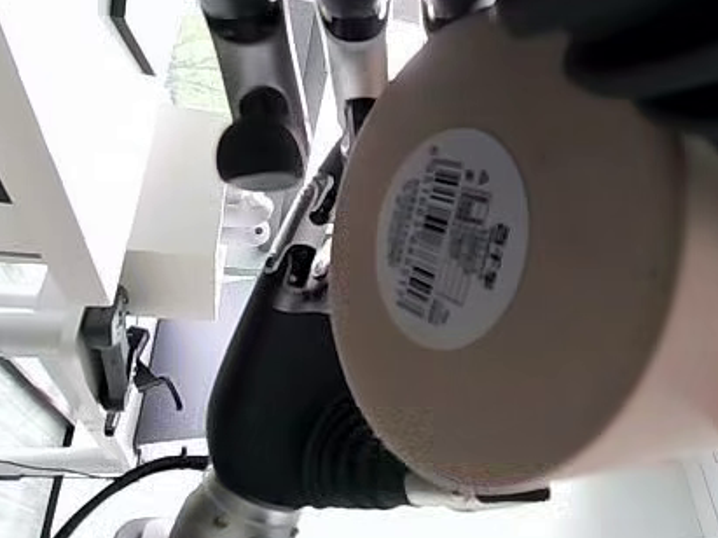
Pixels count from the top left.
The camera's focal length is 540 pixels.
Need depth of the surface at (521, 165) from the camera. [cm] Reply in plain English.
Seen from the camera, the surface at (521, 165) lies at a depth of 8.2 centimeters.
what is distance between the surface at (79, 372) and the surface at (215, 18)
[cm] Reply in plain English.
Measured in 3D, the distance from the surface at (79, 372) to the surface at (215, 18) is 73.2 centimeters.
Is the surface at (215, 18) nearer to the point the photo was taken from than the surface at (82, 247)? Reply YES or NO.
YES
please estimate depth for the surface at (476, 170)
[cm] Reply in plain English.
The depth at the surface at (476, 170) is 9.0 centimeters.
